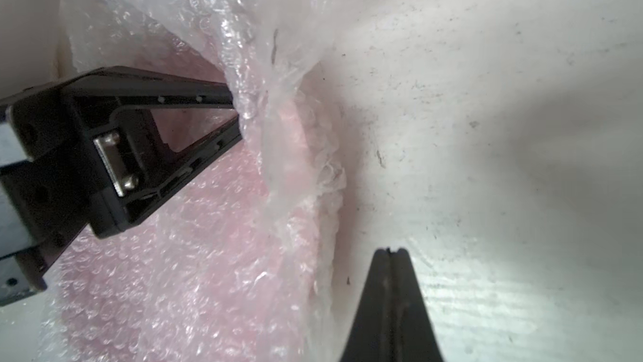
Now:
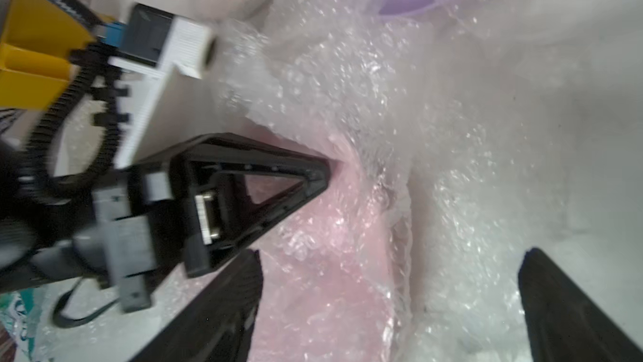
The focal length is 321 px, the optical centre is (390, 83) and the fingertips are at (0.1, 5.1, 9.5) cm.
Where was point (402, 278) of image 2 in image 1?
[326, 232]
